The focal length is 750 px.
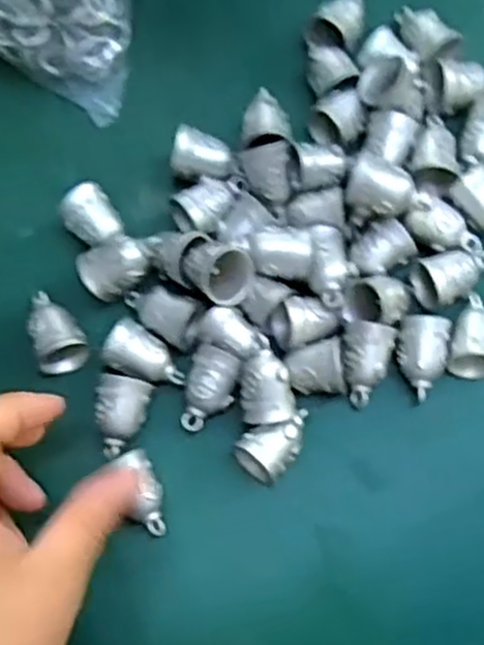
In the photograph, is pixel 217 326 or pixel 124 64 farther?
pixel 124 64

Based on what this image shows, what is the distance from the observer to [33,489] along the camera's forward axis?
11.93 inches

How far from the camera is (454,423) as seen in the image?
348 mm

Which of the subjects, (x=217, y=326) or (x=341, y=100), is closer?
(x=217, y=326)

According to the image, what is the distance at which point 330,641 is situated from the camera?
31.0cm

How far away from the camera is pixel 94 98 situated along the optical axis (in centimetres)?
40.7

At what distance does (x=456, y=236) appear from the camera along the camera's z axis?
367 mm

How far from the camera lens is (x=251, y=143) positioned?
14.97 inches

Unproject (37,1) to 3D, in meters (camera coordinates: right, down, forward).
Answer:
(-0.095, -0.147, 0.389)

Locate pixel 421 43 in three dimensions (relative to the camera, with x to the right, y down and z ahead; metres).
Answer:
(0.089, -0.134, 0.397)

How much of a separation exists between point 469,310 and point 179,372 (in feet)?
0.451

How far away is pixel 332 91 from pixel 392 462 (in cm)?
18.3

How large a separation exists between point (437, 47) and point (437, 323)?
5.63 inches

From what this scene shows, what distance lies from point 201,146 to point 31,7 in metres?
0.103

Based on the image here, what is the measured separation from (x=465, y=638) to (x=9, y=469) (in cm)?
20.8

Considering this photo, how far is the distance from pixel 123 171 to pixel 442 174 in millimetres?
156

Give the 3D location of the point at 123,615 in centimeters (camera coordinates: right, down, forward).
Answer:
(-5.2, 13.0, 31.9)

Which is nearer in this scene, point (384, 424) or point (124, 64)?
point (384, 424)

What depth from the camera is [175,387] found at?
34.9cm

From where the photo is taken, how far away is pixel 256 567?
324mm

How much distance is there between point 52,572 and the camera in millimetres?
258
